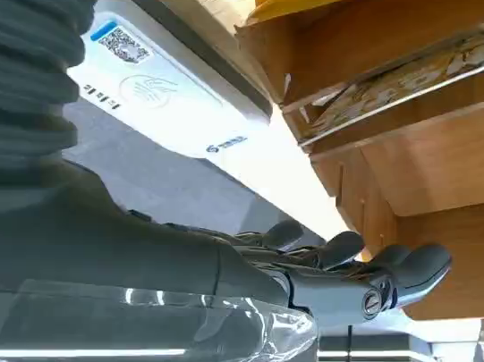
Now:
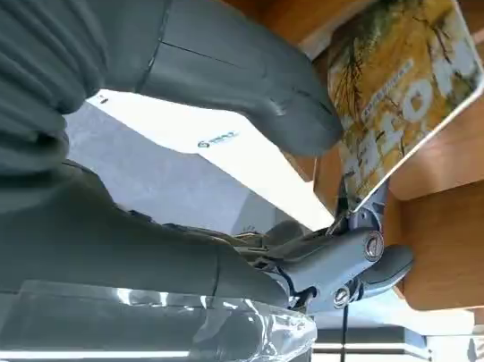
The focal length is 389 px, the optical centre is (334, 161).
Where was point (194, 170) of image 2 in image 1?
[202, 176]
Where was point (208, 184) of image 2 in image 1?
[213, 190]
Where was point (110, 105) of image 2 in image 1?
[120, 110]
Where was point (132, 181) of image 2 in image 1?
[138, 187]
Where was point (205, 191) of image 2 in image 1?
[210, 197]
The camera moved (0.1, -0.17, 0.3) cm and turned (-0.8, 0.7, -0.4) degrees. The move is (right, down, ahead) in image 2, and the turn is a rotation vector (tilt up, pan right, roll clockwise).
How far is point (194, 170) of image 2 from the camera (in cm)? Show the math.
Same point in image 1: (202, 176)
Lens distortion: small
With the camera's turn undone = (202, 176) rotated by (0.8, -0.7, 0.4) degrees = (197, 170)
Parallax in x = 197 - 194 = 3 px, too small to triangulate
Estimated depth ~ 201.5 cm
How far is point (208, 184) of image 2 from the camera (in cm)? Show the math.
Same point in image 1: (213, 190)
Lens distortion: small
With the camera's turn undone = (213, 190) rotated by (0.8, -0.7, 0.4) degrees = (208, 184)
Parallax in x = 208 - 208 = 0 px, too small to triangulate
Estimated depth ~ 212.5 cm
